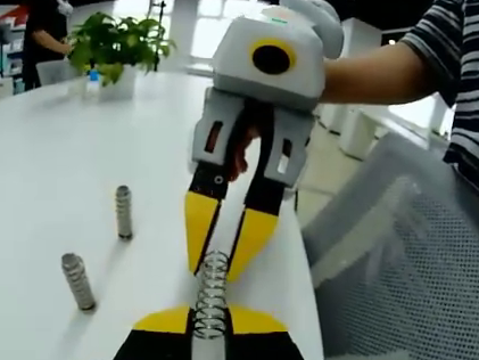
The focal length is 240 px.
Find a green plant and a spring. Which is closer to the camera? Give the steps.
Green plant: pixel (109, 43), depth ≈ 63.6 cm
Spring: pixel (211, 310), depth ≈ 10.8 cm
Compare the depths: 10.8 < 63.6
Closer: spring
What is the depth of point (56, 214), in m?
0.238
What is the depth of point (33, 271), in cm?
16.8
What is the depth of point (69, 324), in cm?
14.0
